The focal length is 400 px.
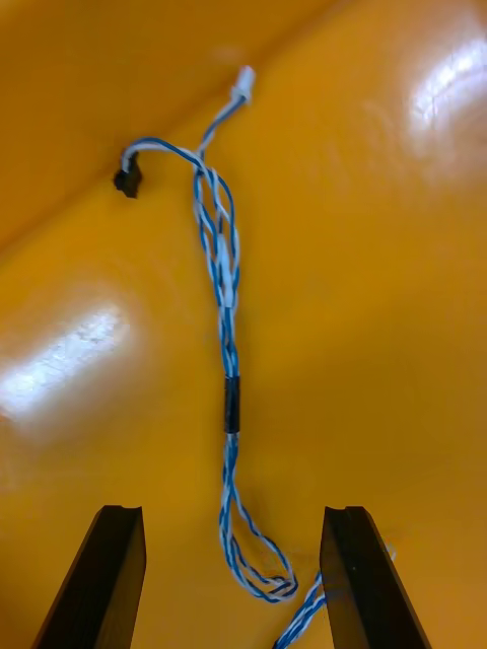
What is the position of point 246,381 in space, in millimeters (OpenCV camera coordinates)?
(4, 19, 135)

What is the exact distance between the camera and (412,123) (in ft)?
0.38

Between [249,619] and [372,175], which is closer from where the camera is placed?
[372,175]

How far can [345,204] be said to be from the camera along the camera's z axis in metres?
0.12

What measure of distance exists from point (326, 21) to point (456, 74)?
0.132 feet

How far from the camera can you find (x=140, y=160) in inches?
4.95

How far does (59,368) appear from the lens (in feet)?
0.46

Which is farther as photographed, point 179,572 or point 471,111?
point 179,572

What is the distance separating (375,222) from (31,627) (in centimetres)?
20.6

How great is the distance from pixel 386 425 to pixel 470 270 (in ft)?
0.18

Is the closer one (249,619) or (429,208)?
(429,208)

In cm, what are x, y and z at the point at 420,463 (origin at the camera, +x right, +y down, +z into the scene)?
(6.3, 4.7, 13.4)

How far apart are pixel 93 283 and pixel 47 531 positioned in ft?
0.33

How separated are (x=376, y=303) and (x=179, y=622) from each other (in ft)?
0.47

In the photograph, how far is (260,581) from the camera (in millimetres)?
146

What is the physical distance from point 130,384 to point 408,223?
10.5 centimetres

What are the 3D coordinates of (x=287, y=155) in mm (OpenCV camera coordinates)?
(16, -51, 122)

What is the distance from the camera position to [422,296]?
0.410ft

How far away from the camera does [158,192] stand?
127 mm

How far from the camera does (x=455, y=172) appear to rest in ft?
0.39

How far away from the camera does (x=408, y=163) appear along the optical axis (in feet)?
0.39
